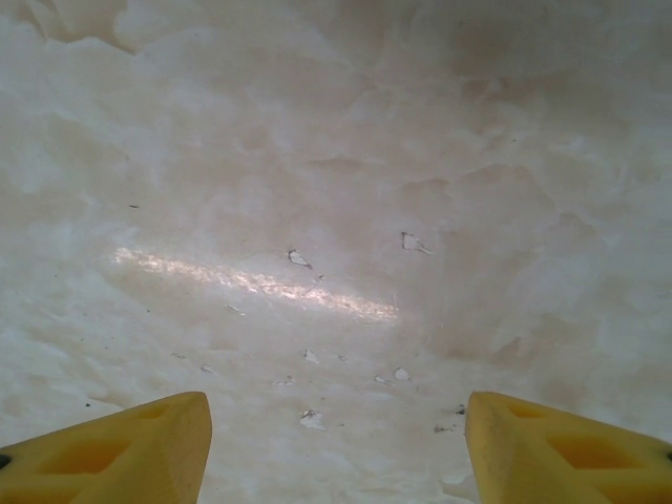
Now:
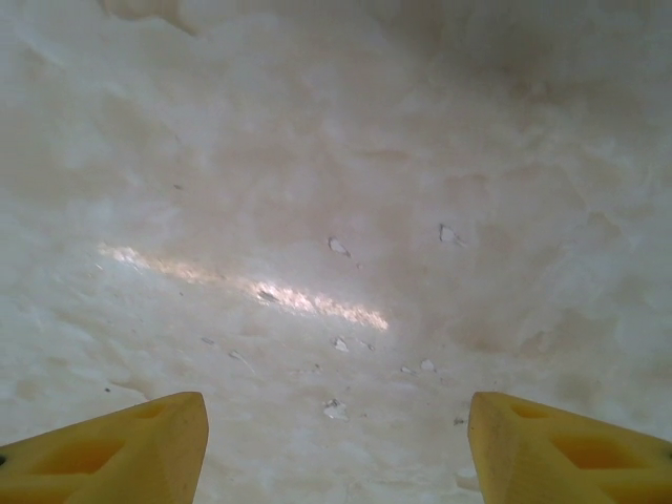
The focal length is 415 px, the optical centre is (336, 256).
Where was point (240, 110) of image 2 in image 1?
[186, 127]
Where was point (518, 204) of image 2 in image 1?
[482, 208]
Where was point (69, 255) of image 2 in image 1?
[37, 277]
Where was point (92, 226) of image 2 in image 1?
[55, 248]
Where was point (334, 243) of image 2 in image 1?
[294, 255]
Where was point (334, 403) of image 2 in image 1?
[310, 414]
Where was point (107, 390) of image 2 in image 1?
[87, 404]
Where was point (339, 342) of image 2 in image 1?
[309, 354]
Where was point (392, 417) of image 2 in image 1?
[370, 426]
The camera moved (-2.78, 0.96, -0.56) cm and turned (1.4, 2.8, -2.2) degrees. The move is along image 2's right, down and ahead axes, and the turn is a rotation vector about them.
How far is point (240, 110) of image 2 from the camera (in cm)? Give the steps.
Same point in image 1: (186, 127)
Lens distortion: small
Without the rotation = (186, 127) rotated by (-1.4, -2.8, 2.2) degrees = (169, 130)
Parallax in x = 169 - 240 = -71 px
Pixels from centre = 169 - 336 = -167 px
Depth = (focal length · move right - pixels from centre · move ahead) / parallax = (415 · (-2.78) - (-167) · (-0.56)) / (-71) = (-1153.7 - 93.52) / (-71) = -1247.22 / (-71) = 17.6 cm
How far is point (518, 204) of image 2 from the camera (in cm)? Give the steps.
Same point in image 1: (482, 208)
Lens distortion: small
Without the rotation = (482, 208) rotated by (-1.4, -2.8, 2.2) degrees = (461, 224)
Parallax in x = 461 - 518 = -57 px
Pixels from centre = 461 - 336 = 125 px
Depth = (focal length · move right - pixels from centre · move ahead) / parallax = (415 · (-2.78) - 125 · (-0.56)) / (-57) = (-1153.7 - (-70)) / (-57) = -1083.7 / (-57) = 19.0 cm
